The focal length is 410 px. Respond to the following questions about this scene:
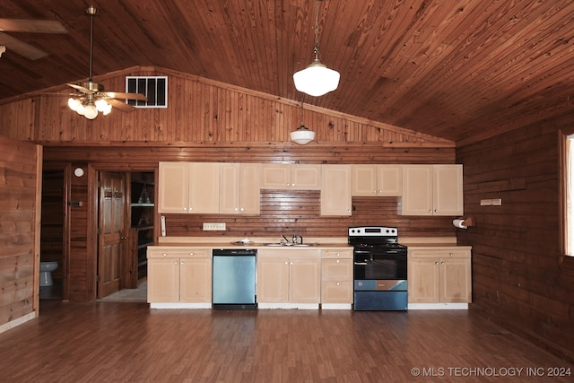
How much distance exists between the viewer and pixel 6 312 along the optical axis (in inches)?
182

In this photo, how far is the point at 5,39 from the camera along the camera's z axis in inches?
101

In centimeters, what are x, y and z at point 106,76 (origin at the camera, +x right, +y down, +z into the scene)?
(-263, -167, 599)

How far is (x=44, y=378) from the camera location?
3.37m

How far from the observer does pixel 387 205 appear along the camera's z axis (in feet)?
20.3

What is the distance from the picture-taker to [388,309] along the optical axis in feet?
18.1

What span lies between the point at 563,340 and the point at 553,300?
1.20 ft

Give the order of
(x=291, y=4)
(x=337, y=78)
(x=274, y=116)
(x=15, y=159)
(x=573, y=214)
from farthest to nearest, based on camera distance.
(x=274, y=116) > (x=15, y=159) > (x=573, y=214) > (x=291, y=4) > (x=337, y=78)

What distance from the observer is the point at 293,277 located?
5570mm

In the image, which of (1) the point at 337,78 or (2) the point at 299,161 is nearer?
(1) the point at 337,78

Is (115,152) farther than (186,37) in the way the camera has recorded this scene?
Yes

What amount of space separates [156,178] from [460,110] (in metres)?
4.27

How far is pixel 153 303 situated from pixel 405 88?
13.8ft

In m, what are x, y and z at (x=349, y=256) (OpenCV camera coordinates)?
(0.84, 0.87, 5.59)

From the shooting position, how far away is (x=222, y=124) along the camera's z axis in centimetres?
599

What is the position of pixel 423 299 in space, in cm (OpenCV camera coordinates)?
(185, 145, 557)

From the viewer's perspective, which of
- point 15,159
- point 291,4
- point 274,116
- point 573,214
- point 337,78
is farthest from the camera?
point 274,116

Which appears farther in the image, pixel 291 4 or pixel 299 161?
pixel 299 161

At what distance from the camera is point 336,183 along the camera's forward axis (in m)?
5.91

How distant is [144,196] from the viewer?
8.39 m

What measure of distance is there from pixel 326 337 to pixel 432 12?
3.27 m

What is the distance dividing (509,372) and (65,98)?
6.36m

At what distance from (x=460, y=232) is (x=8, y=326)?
19.4 ft
